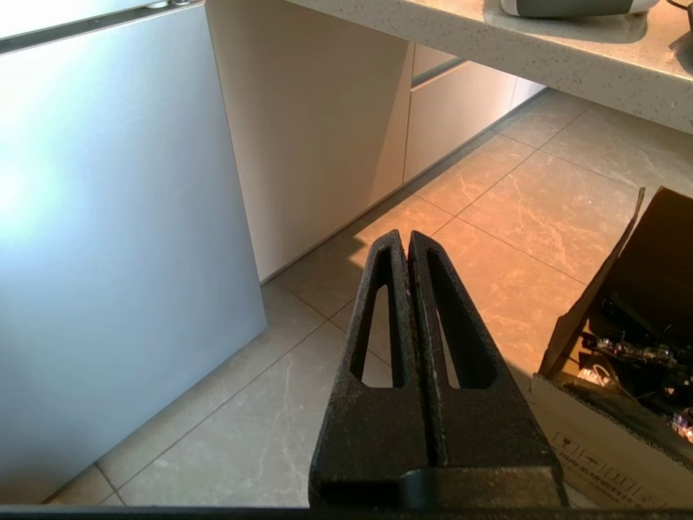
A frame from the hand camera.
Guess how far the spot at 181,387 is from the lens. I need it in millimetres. ~1044 millimetres
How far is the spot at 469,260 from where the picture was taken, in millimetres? ~1365 millimetres
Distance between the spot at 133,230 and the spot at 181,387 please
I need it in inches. ~17.1 inches
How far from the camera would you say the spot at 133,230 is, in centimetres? ~76.2 centimetres
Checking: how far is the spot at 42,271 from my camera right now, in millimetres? ~685 millimetres
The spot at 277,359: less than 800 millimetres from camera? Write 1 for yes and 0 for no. 0
